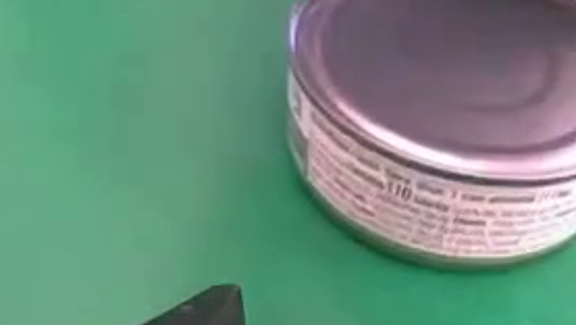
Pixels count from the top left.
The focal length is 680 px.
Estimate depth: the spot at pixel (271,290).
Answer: That's 14.2 cm.
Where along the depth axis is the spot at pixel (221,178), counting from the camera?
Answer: Maybe 16.5 cm.
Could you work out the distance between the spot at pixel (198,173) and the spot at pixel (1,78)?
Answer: 6.2 cm
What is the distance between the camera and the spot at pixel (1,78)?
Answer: The camera is 18.9 cm from the spot at pixel (1,78).
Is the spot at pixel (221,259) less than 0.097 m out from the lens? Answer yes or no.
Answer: no
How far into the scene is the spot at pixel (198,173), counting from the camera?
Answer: Roughly 16.6 cm.
